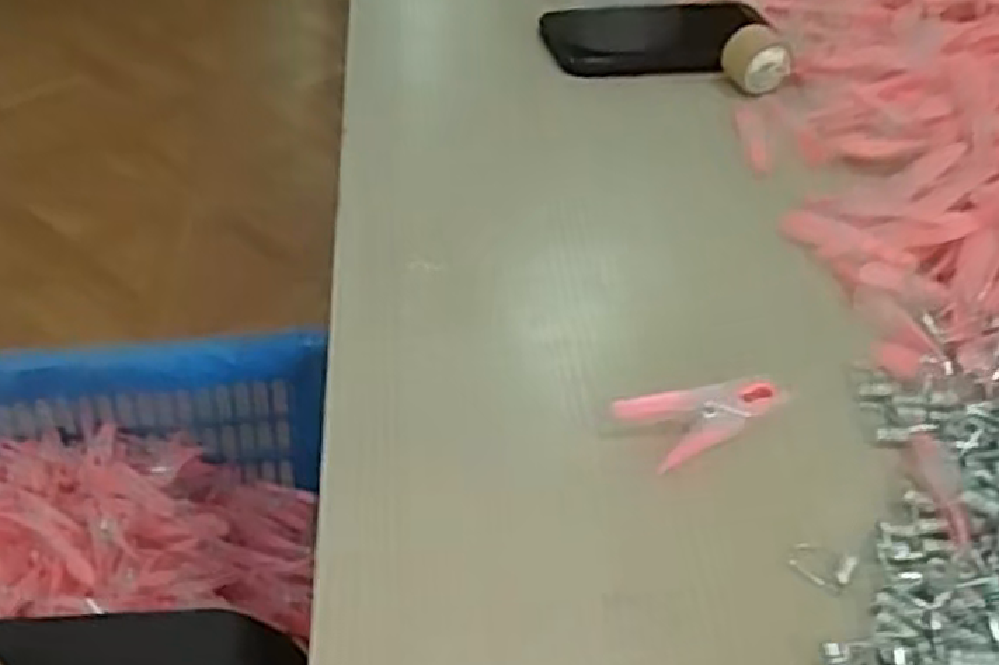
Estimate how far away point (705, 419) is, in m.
0.429
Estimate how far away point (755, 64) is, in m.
0.634
